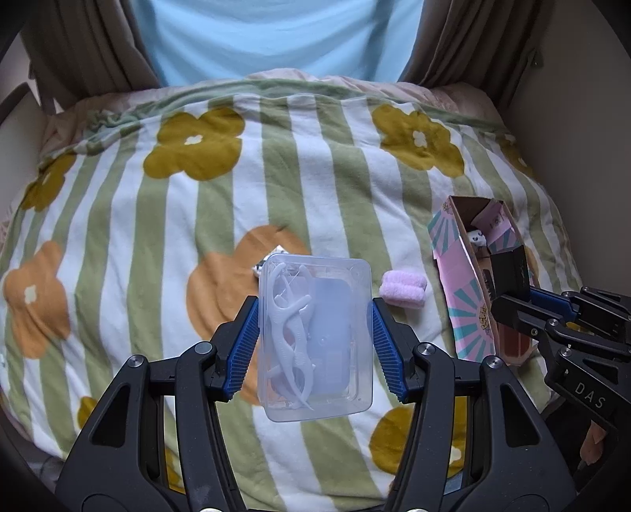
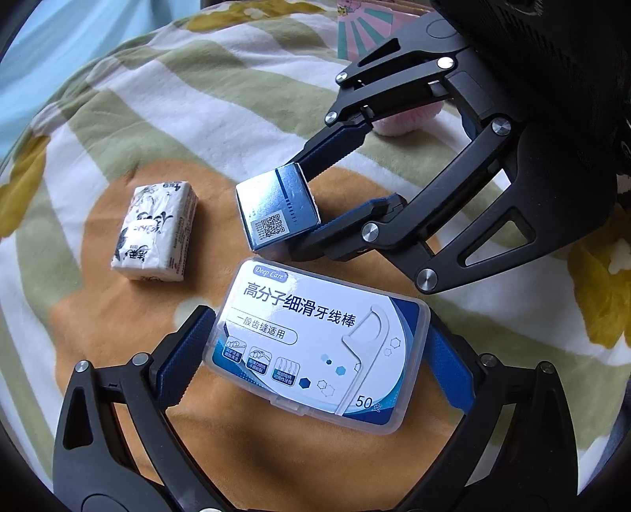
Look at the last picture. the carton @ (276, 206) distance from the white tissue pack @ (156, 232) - 7.5 centimetres
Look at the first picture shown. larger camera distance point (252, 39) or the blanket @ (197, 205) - Point (252, 39)
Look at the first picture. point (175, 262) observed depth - 37.5 centimetres
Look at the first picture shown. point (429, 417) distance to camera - 4.4 centimetres
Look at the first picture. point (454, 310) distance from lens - 37.5 centimetres
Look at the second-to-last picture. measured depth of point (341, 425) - 27.6 centimetres
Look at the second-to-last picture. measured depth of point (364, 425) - 27.6 centimetres
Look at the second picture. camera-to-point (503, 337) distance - 10.4 centimetres
